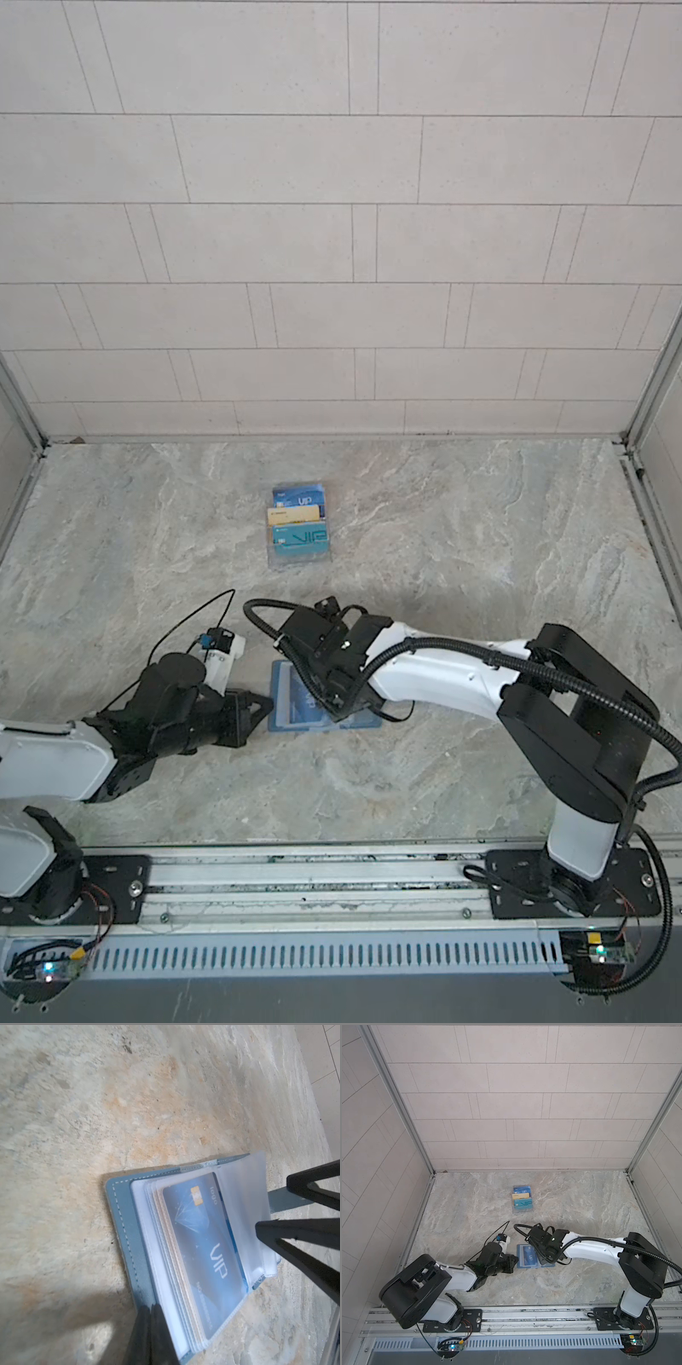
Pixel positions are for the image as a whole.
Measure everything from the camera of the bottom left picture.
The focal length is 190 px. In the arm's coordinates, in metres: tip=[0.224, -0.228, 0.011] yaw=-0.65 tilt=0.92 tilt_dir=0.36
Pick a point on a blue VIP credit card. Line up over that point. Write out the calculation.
Blue VIP credit card: pixel (205, 1237)
Going straight down, the gripper lands at: (138, 1312)
Gap right in the image ≈ 0.039 m
Gap up in the image ≈ 0.037 m
Image right, in the arm's axes = (cos(yaw), sin(yaw)) = (cos(-0.65), sin(-0.65)) = (0.796, -0.605)
Image up, in the arm's axes = (-sin(yaw), cos(yaw)) = (0.605, 0.796)
Move = gap right × image right + gap up × image up = 0.039 × (0.796, -0.605) + 0.037 × (0.605, 0.796) = (0.053, 0.006) m
Goal = tip + move = (0.224, -0.228) + (0.053, 0.006) = (0.277, -0.222) m
Distance to move = √(0.053² + 0.006²) = 0.053 m
Lined up before the move (within 0.02 m)? 0.053 ≥ 0.02, so no
